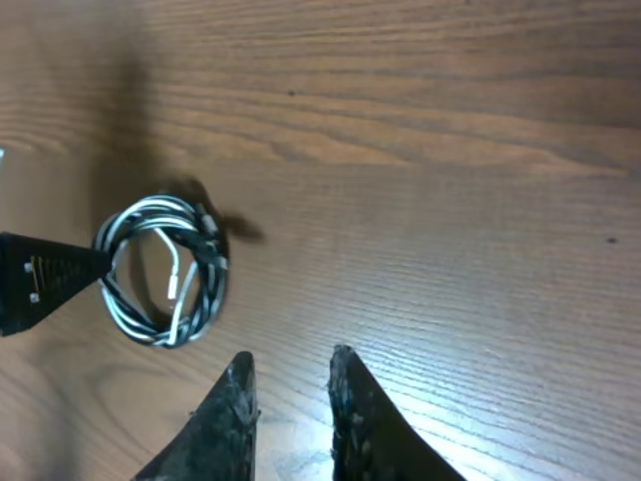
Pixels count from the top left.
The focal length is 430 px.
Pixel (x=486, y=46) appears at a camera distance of 256 millimeters.
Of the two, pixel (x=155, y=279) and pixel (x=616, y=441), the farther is pixel (x=155, y=279).
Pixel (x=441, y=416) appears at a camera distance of 258 millimeters.
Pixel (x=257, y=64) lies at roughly 320 millimeters from the camera.
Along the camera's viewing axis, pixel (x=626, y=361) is 224 millimeters out.
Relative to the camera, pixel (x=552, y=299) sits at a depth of 238 millimeters.
